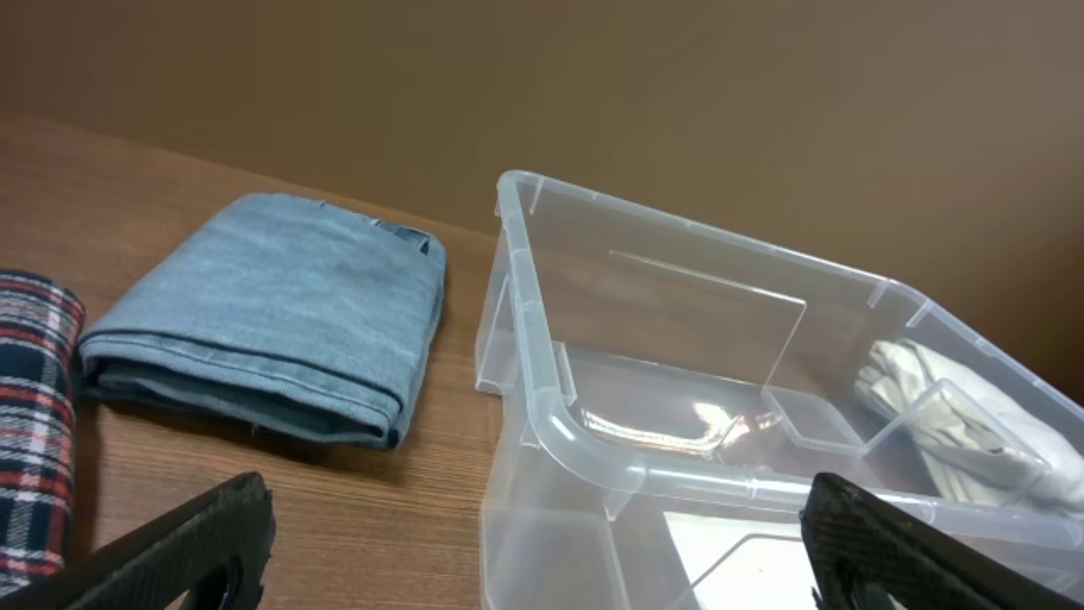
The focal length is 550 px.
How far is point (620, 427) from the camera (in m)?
0.405
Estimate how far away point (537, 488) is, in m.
0.199
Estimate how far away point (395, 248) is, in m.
0.419
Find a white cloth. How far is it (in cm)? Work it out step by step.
Position in the image: (995, 468)
Endpoints: (937, 487), (1005, 395)
Apparent size = sqrt((1005 - 937)^2 + (487 - 395)^2) = 114 px
Real size ≈ 8.2 cm
Depth = focal length * real size / apparent size = 550 * 8.2 / 114 = 39.6 cm
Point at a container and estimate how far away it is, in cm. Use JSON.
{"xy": [713, 365], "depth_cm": 50.2}
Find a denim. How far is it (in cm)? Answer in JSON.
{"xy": [268, 332], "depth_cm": 29.9}
